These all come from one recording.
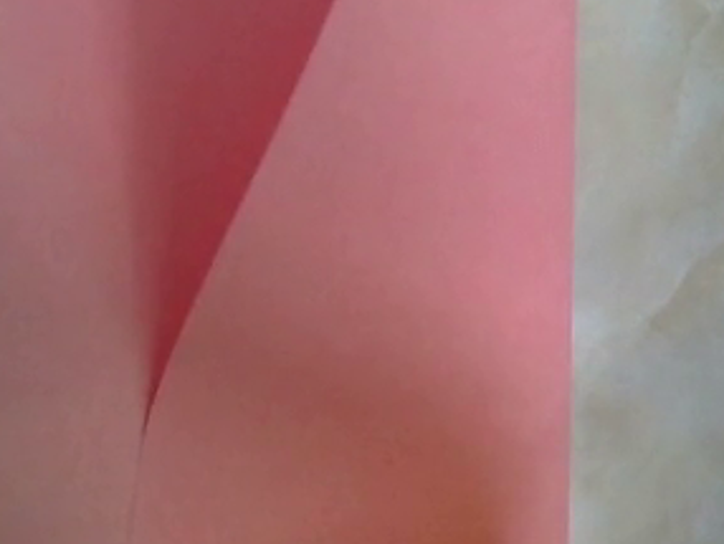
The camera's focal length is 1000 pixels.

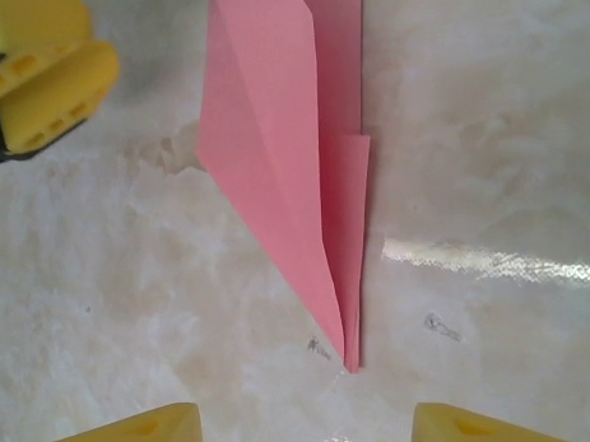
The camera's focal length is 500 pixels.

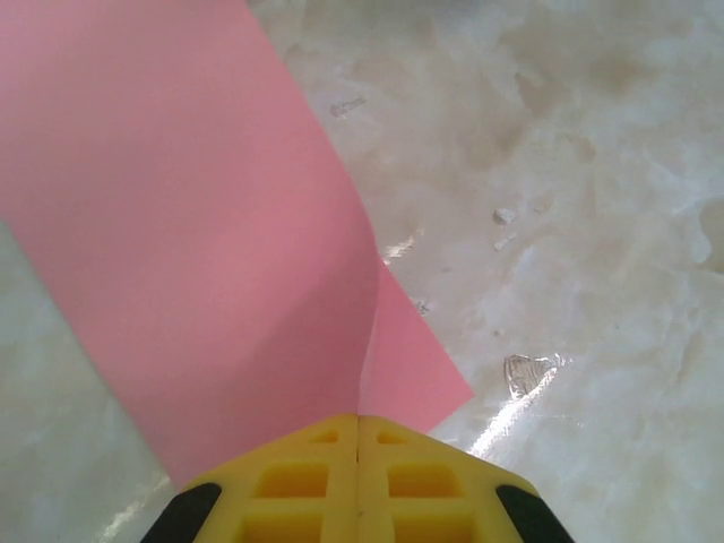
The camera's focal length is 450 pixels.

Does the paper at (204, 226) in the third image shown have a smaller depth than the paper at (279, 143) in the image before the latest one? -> Yes
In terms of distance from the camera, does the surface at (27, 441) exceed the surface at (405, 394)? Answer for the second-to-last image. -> Yes
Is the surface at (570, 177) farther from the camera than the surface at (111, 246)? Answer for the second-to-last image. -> No
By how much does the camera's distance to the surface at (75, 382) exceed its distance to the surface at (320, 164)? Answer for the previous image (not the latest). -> 10.6 cm
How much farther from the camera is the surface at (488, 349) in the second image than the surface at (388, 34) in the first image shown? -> 7.9 cm
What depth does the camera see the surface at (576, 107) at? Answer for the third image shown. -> 18.0 cm
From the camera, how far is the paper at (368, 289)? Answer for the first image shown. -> 8.3 cm
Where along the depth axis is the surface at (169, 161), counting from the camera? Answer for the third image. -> 15.2 cm
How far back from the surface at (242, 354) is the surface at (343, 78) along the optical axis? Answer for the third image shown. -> 2.3 cm
